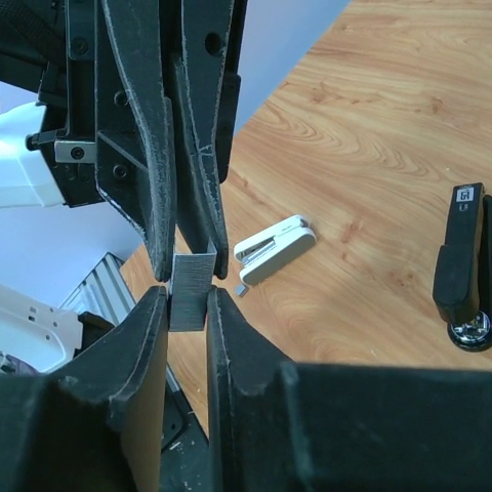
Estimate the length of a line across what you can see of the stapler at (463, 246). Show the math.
Real size ≈ 14.9 cm
Opposite edges: (462, 186), (467, 350)
Size in pixels = √((467 - 462)² + (350 - 186)²) = 164 px
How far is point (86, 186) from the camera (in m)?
0.295
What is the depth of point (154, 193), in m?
0.134
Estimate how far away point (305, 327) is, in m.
0.487
